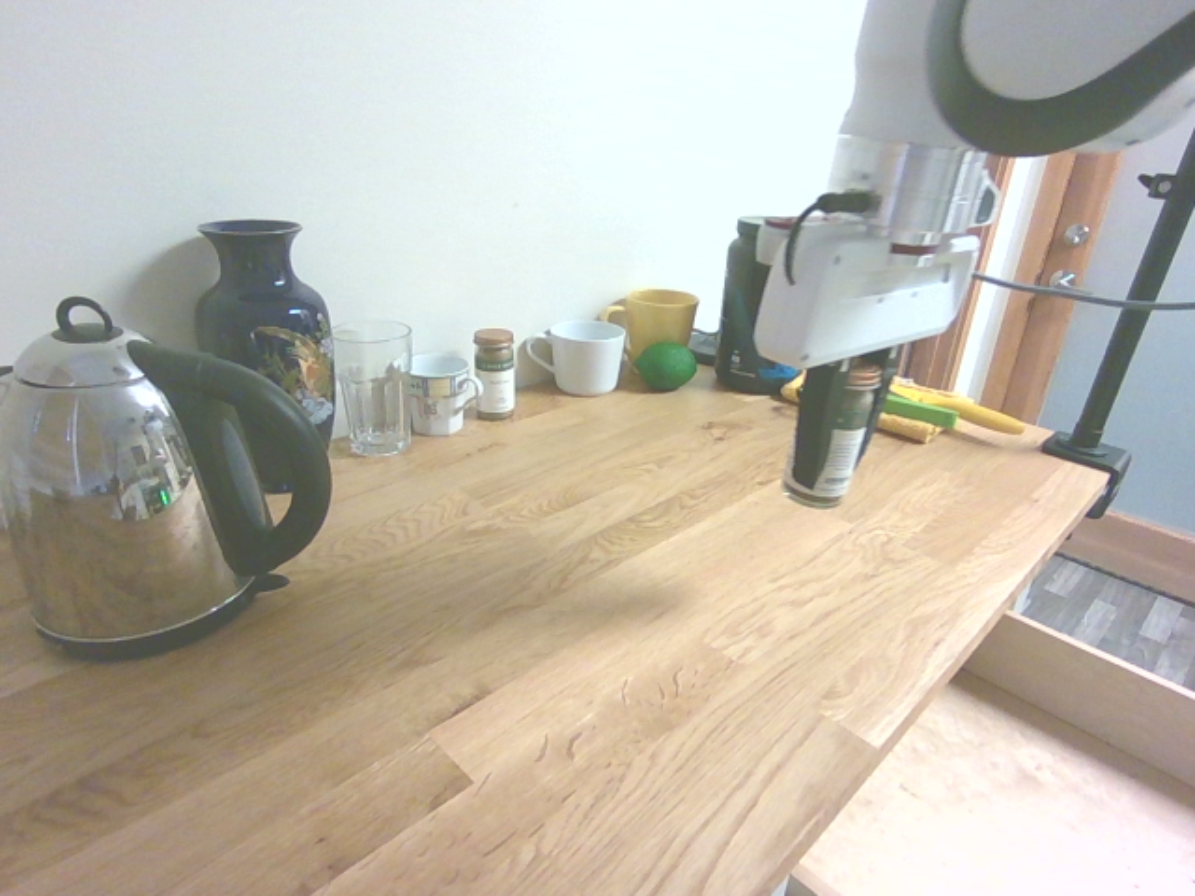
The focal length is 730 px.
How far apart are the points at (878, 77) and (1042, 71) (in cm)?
14.0
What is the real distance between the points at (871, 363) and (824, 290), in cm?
12.8
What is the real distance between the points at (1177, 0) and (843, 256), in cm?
17.2
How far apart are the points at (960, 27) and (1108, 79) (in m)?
0.060
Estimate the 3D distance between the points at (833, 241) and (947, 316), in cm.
17.7
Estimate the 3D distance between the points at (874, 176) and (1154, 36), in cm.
16.0
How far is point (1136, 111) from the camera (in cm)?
28.8
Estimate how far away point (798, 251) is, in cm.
40.5
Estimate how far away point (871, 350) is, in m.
0.513
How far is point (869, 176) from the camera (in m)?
0.421
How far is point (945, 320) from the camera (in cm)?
52.8
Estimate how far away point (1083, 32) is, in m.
0.273
